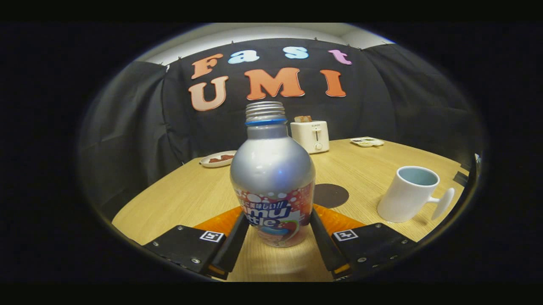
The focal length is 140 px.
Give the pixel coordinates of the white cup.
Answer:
(408, 194)

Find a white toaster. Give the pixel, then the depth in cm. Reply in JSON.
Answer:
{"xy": [310, 136], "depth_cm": 48.8}

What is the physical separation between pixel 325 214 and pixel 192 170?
0.522m

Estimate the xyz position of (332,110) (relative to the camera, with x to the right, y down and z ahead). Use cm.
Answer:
(33.4, -37.9, 75.9)

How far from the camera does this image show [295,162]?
0.281 feet

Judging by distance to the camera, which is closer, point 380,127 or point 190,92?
point 190,92

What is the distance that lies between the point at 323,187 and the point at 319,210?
0.468 feet

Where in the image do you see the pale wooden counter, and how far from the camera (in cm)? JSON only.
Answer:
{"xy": [178, 199], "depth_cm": 22.9}

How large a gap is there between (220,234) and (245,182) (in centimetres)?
5.7

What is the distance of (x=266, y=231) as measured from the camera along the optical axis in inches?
3.74

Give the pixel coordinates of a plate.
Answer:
(216,159)

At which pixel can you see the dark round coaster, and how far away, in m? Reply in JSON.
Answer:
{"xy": [331, 195], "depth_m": 0.216}

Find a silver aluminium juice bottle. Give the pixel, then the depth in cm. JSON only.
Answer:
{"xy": [272, 178], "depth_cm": 7.9}

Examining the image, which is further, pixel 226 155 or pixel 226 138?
pixel 226 138

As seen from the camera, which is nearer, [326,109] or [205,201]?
[205,201]

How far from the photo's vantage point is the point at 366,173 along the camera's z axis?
0.278 m

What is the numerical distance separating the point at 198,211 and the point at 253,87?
2.586 feet

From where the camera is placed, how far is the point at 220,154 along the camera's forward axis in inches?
23.04

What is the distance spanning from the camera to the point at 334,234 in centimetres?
6.3

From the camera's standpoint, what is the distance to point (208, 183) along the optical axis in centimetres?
32.3

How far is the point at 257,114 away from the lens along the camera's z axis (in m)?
0.084

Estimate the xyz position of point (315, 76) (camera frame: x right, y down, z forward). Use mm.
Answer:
(233, -682, 641)

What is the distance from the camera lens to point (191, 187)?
0.295 metres
